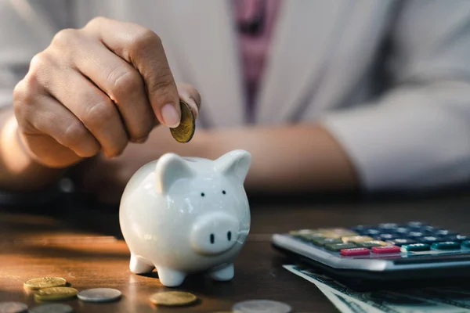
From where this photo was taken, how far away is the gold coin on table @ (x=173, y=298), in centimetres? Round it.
approx. 40 centimetres

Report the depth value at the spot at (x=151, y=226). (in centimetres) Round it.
approx. 43 centimetres

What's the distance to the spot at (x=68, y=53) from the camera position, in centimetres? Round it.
approx. 51 centimetres

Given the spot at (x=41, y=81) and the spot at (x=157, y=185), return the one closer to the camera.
the spot at (x=157, y=185)

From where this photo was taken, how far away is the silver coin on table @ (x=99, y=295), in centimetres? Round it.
approx. 40 centimetres

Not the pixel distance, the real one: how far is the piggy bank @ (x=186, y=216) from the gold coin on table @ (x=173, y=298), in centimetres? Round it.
approx. 5 centimetres

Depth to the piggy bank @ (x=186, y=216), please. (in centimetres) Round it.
approx. 42 centimetres

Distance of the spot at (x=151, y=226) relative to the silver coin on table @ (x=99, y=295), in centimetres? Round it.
approx. 5 centimetres

